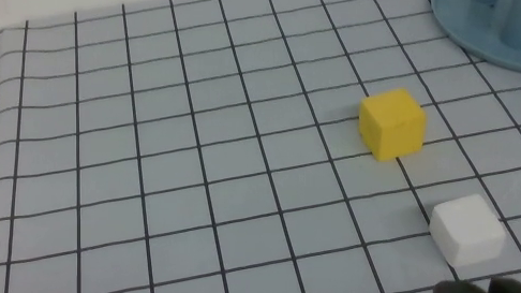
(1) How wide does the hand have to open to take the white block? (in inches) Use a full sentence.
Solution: The breadth of the white block is about 1.6 inches.
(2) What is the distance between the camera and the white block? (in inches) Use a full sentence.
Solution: The white block has a depth from the camera of 16.2 inches.
